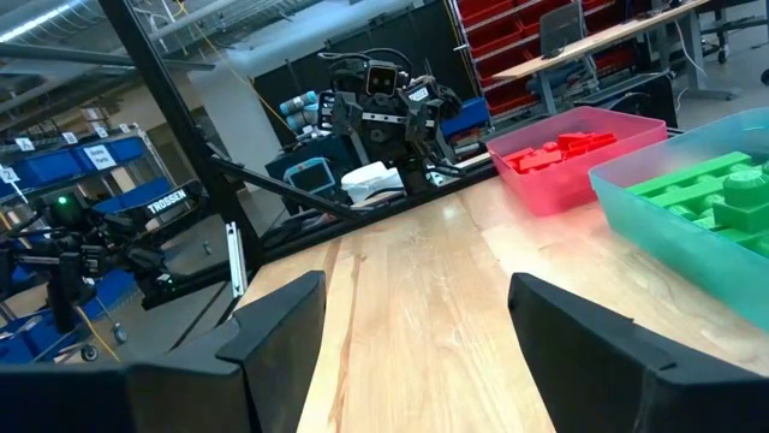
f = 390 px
Distance from the fingertips to the teal tray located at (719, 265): 27 centimeters.
From the fingertips, the distance to the green block located at (714, 167) comes to 44 centimeters.
